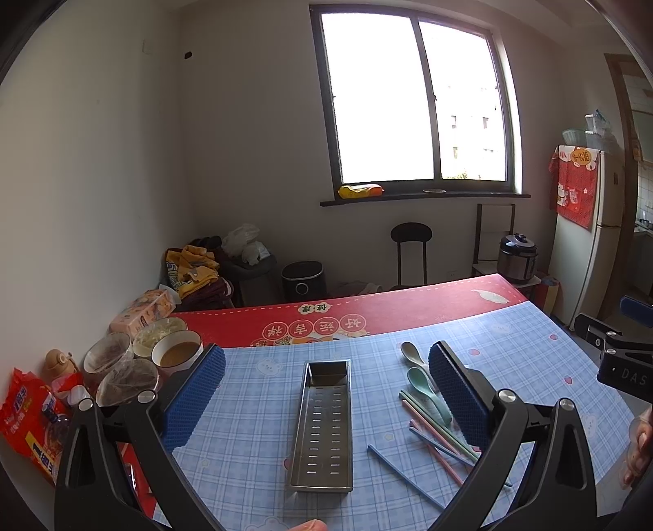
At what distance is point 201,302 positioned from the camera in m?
0.914

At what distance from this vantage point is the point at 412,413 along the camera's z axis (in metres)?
0.392

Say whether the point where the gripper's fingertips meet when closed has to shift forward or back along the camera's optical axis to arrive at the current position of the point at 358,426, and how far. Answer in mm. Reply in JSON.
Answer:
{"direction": "forward", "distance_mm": 257}

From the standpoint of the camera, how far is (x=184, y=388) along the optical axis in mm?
76

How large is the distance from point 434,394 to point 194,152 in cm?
158.3

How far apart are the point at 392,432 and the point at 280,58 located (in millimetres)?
1684

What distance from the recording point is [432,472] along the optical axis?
273 millimetres

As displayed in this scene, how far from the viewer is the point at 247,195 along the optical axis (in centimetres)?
134.4

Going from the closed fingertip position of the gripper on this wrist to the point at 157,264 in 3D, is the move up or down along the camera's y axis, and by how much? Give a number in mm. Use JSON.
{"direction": "up", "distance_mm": 65}

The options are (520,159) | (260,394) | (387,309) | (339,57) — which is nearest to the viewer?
(260,394)

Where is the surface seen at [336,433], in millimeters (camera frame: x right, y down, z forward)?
(22, 286, 379)

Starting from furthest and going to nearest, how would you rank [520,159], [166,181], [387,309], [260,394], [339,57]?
[520,159] > [339,57] > [166,181] > [387,309] > [260,394]

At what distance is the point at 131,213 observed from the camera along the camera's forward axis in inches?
30.94

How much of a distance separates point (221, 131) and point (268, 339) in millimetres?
1204

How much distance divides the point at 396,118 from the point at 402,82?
0.272m

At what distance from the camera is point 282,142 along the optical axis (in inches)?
49.16

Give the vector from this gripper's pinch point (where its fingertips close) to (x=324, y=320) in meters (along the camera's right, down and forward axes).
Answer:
(-0.001, 0.104, 0.582)

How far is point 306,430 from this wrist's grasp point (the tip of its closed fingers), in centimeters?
36.4

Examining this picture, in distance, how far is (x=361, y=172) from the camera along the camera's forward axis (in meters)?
1.468

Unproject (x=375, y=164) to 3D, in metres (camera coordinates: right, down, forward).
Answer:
(0.319, -0.666, 1.451)

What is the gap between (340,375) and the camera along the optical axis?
19.97 inches

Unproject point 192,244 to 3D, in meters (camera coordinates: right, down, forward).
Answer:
(-0.722, -0.148, 1.240)

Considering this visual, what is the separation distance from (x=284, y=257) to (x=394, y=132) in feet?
3.444

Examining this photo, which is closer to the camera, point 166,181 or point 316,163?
point 166,181

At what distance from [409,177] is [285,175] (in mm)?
793

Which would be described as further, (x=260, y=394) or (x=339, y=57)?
(x=339, y=57)

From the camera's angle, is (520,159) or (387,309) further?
(520,159)
